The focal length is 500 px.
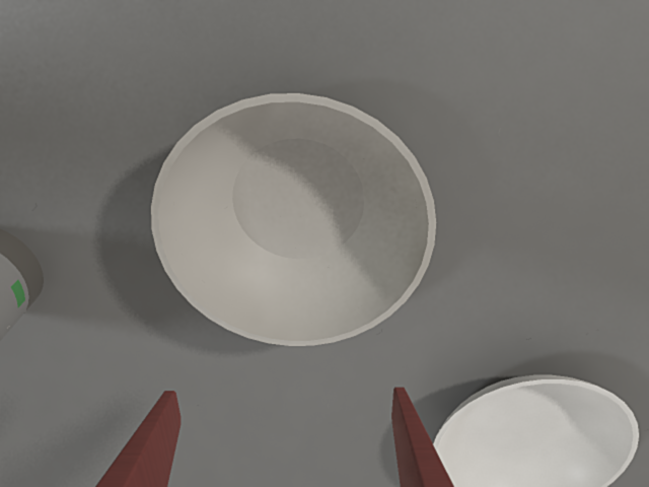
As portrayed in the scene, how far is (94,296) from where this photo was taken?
0.268m

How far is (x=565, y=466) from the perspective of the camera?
0.313m

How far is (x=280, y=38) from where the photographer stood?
0.669 feet

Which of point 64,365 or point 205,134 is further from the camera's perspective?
point 64,365

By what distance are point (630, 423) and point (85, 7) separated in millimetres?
332

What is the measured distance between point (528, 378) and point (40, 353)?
0.889ft

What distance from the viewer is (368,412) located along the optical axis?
30.8cm

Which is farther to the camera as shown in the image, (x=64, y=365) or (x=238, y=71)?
(x=64, y=365)

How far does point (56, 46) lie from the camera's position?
0.678 feet

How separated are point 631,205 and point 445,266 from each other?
90 mm

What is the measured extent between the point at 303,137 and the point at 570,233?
0.138 meters

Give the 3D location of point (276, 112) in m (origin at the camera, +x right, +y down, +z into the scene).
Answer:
(-0.019, -0.052, 0.201)

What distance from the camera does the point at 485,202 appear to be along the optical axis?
239mm

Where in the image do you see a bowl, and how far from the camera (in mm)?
(293, 219), 240 mm

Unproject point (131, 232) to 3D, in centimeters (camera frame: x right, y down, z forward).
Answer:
(-9.6, -0.5, 24.9)

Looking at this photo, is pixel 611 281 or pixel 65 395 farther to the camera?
pixel 65 395

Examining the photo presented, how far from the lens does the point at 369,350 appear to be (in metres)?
0.284

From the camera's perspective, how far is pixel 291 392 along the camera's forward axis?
0.987ft
